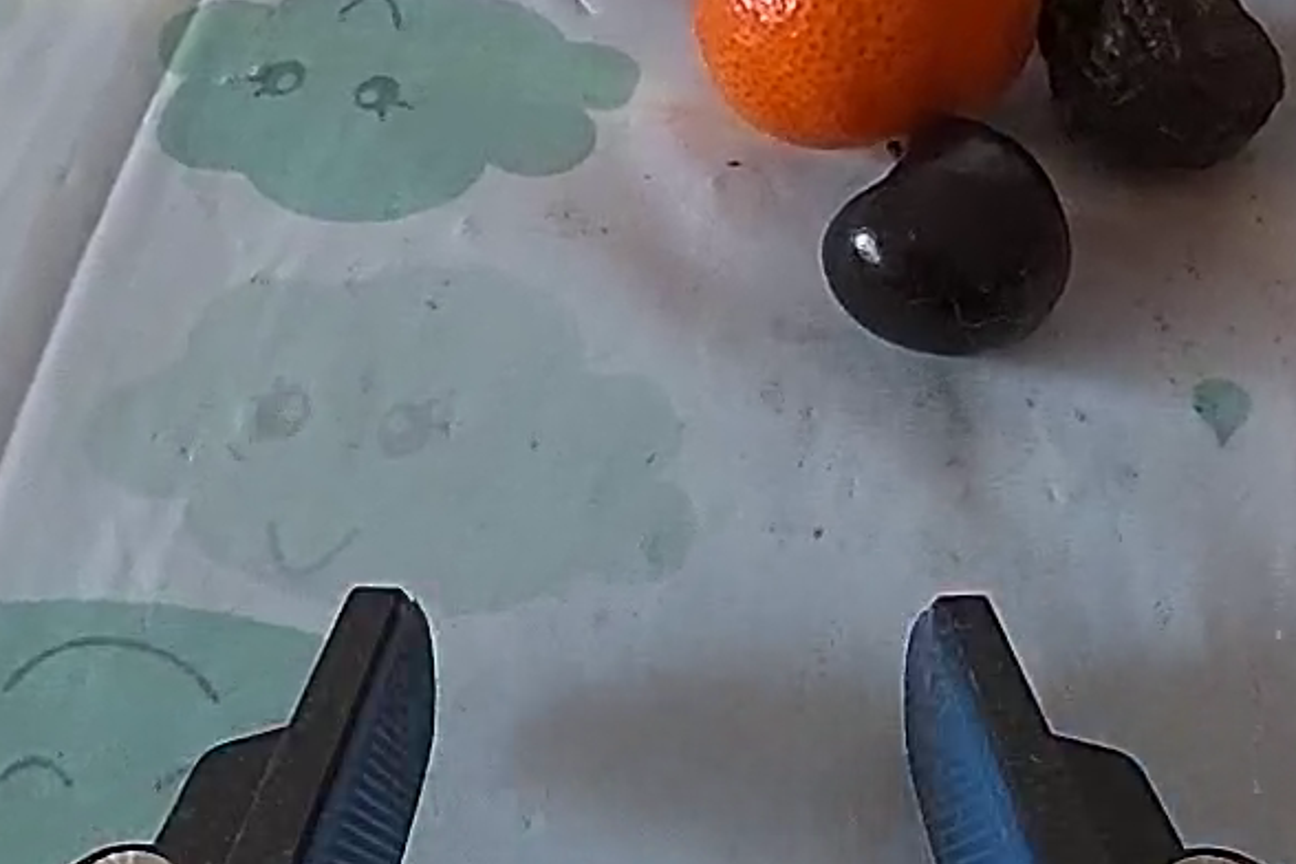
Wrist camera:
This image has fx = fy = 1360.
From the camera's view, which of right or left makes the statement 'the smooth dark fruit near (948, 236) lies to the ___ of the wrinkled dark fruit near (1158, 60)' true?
Left
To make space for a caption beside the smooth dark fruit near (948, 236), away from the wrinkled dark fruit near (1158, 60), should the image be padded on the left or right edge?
Left
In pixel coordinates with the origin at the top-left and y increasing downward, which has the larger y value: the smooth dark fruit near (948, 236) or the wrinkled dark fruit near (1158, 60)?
The smooth dark fruit
